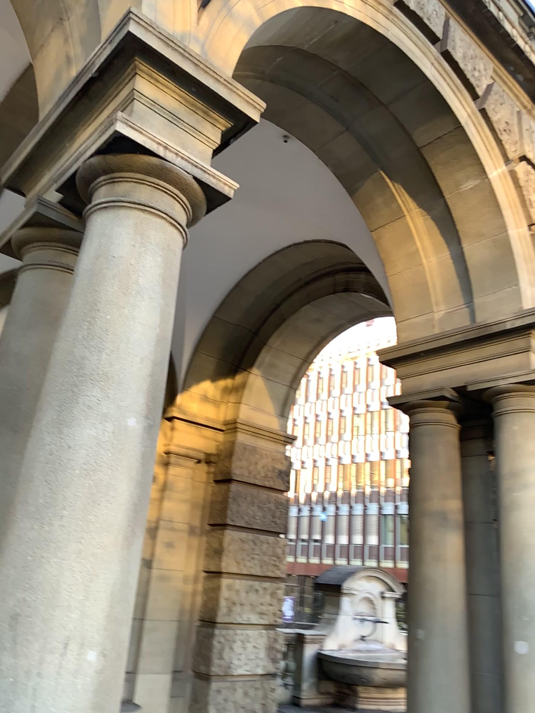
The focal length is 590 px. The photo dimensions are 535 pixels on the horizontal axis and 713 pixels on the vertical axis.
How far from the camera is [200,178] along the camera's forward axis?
2.18 meters

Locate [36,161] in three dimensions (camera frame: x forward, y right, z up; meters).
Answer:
(2.68, -1.04, 0.85)

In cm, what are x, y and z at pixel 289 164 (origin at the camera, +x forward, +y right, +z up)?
(472, 19, 147)

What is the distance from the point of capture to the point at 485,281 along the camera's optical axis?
425 centimetres

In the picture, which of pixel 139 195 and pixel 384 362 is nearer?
pixel 139 195

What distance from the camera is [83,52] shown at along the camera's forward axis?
9.39ft

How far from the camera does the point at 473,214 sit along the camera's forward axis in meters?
4.23

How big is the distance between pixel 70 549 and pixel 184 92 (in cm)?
165

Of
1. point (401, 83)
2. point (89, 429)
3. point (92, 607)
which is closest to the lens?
point (92, 607)

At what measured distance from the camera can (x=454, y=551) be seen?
394 cm

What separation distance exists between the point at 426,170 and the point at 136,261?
3.02 meters

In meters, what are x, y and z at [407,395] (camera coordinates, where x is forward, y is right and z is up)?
(4.51, 1.07, -0.35)

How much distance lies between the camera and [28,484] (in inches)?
74.0

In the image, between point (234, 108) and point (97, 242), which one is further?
point (234, 108)

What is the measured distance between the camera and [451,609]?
3.83m

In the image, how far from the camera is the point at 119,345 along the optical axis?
187 cm

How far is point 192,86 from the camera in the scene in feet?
7.31

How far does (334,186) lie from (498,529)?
2915 millimetres

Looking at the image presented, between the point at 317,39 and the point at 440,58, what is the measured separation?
3.19 feet

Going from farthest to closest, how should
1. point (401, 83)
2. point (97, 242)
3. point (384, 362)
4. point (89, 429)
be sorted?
point (384, 362) → point (401, 83) → point (97, 242) → point (89, 429)

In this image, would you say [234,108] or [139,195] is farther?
[234,108]

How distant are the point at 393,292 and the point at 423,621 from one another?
2452 millimetres

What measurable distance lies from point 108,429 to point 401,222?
3493mm
